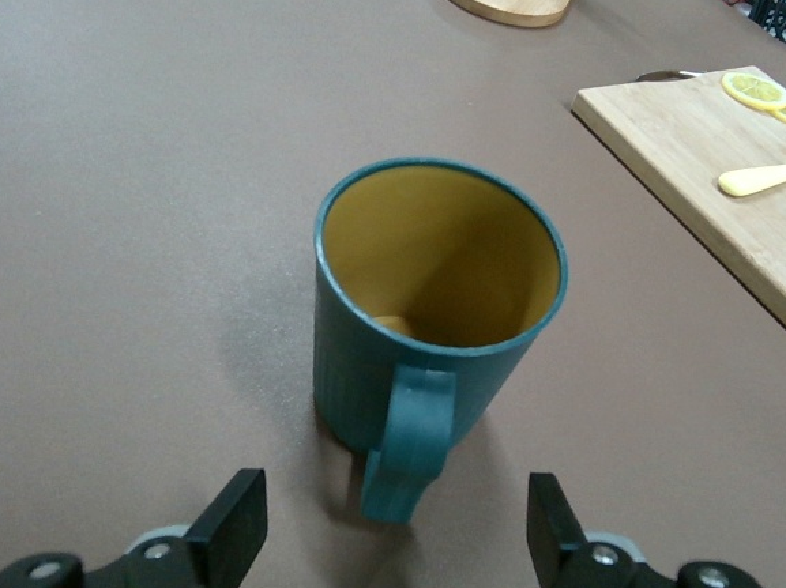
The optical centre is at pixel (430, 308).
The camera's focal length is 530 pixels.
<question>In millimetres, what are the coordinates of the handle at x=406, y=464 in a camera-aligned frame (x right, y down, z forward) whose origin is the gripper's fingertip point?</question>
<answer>(4, -20, -22)</answer>
